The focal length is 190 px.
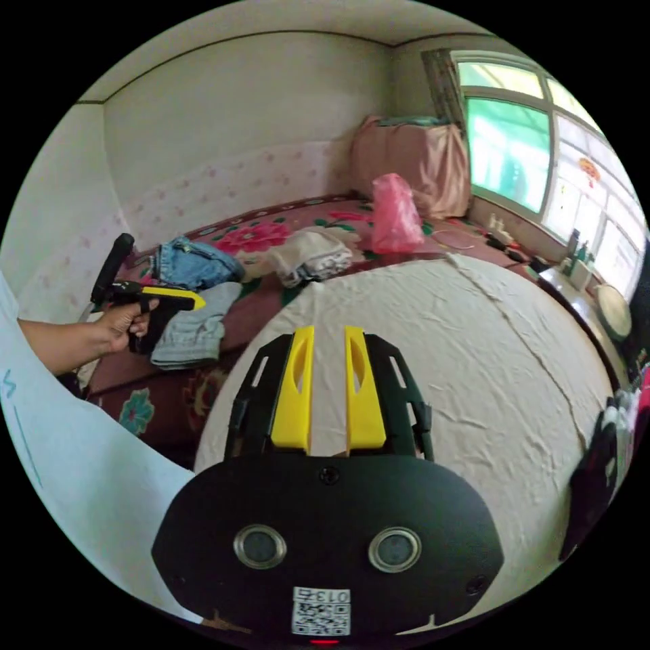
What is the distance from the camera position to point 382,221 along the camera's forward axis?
30.68 inches

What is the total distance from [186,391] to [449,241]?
145.8 cm

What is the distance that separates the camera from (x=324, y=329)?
432 mm

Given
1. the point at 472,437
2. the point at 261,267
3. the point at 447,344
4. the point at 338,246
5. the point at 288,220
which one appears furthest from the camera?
the point at 288,220

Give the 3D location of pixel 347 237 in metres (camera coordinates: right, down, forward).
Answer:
(0.118, -0.540, 1.018)

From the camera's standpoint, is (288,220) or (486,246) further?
(288,220)

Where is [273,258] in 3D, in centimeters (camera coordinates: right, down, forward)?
(-20.1, -27.3, 66.9)

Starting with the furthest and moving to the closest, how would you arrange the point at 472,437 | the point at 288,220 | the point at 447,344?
the point at 288,220
the point at 447,344
the point at 472,437

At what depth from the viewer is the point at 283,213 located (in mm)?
1551

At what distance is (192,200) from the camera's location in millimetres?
1462

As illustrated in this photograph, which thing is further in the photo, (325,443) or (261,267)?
(261,267)

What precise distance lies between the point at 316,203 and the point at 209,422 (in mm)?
2022

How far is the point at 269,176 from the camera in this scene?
62.50 inches

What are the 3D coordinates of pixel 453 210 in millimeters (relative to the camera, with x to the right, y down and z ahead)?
(1109, -1048, 1237)

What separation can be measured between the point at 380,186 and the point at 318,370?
0.84 metres

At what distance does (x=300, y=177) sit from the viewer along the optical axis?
66.40 inches

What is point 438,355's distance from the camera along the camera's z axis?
1.196 feet

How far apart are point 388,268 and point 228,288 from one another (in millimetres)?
587

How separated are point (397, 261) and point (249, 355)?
551 mm

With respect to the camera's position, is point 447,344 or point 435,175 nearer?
point 447,344

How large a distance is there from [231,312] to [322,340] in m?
0.40

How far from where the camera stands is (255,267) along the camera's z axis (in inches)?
34.40

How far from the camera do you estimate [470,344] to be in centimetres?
37.3
